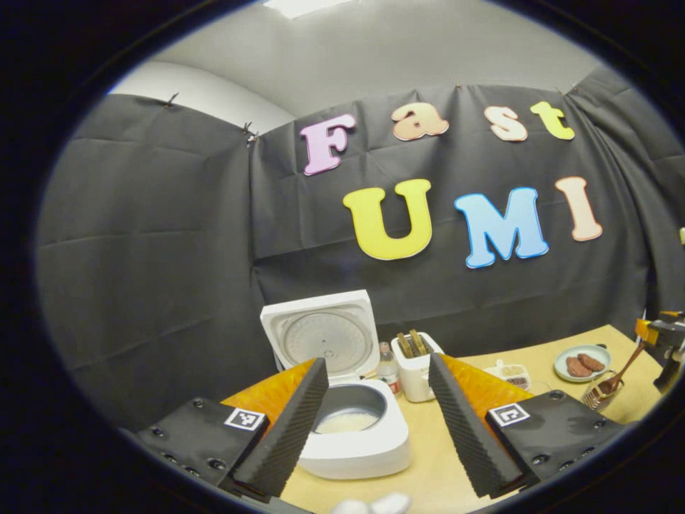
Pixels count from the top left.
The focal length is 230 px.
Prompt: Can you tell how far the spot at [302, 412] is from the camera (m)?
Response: 0.091

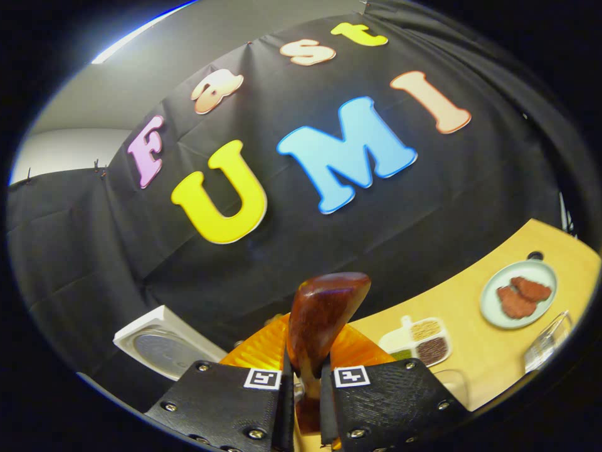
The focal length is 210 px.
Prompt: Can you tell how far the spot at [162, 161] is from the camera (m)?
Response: 0.640

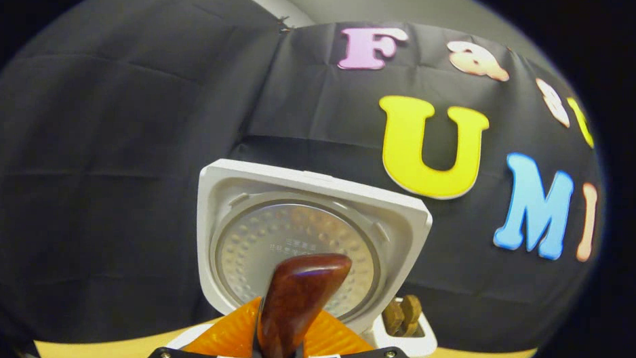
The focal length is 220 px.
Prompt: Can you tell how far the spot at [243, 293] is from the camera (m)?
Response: 0.198

